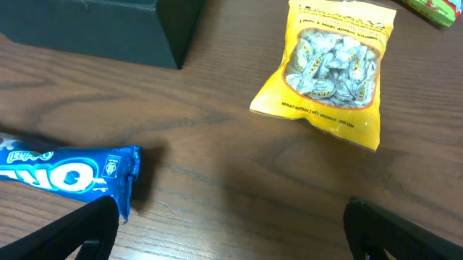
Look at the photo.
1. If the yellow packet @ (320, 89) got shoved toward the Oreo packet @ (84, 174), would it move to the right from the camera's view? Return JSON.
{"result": "no"}
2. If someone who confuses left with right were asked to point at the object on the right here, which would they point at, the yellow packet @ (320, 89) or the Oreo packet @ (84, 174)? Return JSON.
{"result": "the Oreo packet"}
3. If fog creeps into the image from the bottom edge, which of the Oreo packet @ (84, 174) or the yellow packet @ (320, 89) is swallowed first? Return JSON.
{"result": "the Oreo packet"}
